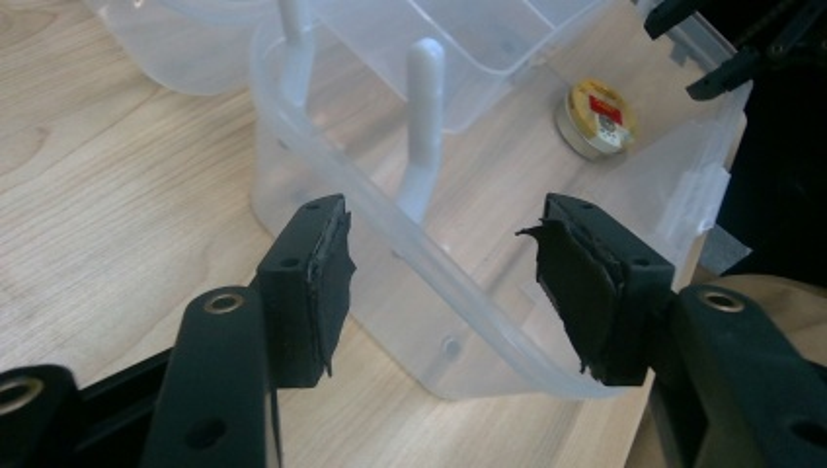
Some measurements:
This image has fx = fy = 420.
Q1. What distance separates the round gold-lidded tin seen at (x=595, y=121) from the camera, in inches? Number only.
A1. 13.4

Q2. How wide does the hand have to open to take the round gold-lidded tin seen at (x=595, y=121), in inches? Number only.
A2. 2.5

